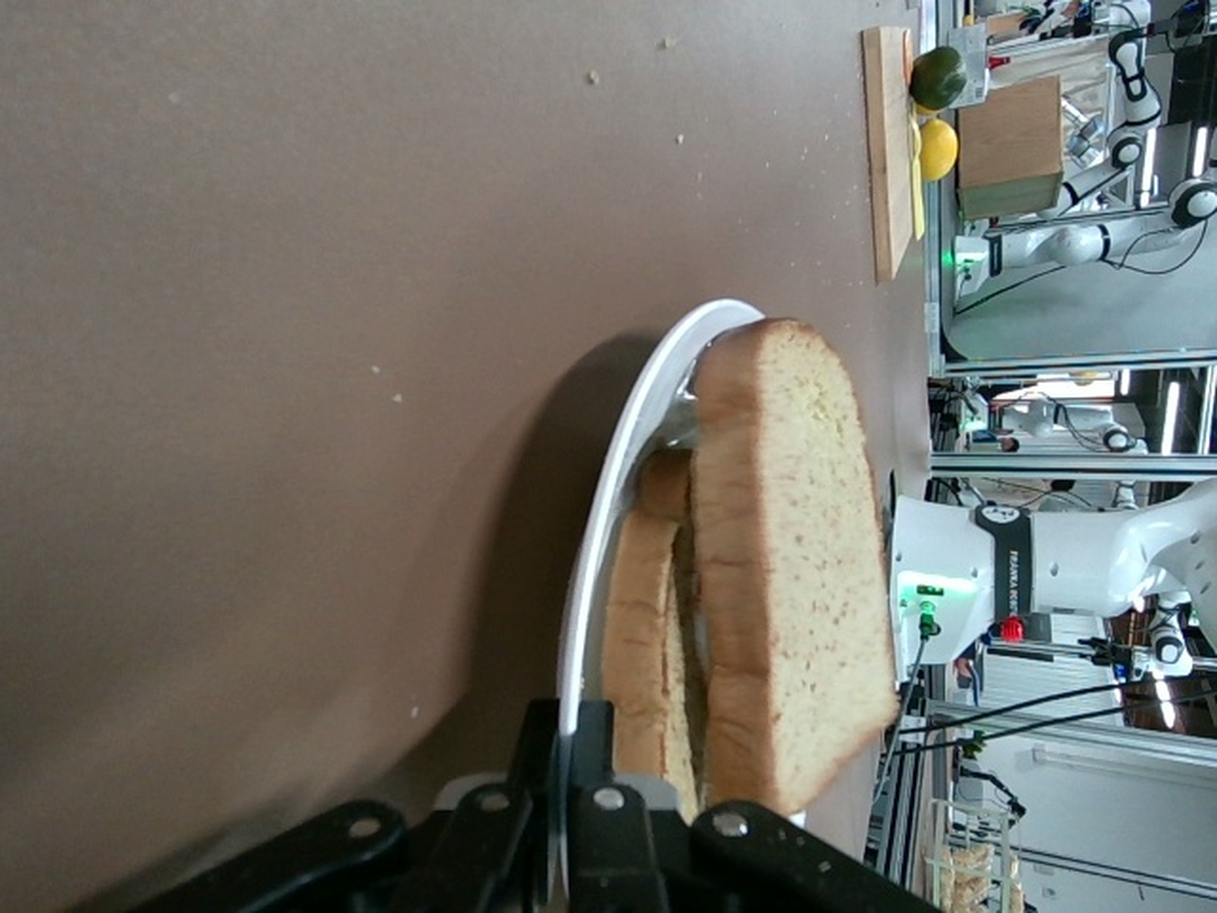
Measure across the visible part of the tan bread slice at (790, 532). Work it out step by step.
Actual size ≈ 13.5 cm
Edge pixels: (778, 319), (806, 804)
Size in pixels = √((806 - 778)² + (804 - 319)²) = 486 px
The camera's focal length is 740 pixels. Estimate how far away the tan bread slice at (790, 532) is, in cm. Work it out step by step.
Distance from the camera = focal length · actual size / size in pixels = 740 · 13.5 / 486 = 20.6 cm
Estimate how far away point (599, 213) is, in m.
0.223
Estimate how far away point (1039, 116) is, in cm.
257.4
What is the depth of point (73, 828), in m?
0.095
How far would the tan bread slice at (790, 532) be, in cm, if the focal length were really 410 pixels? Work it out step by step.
Distance from the camera = focal length · actual size / size in pixels = 410 · 13.5 / 486 = 11.4 cm
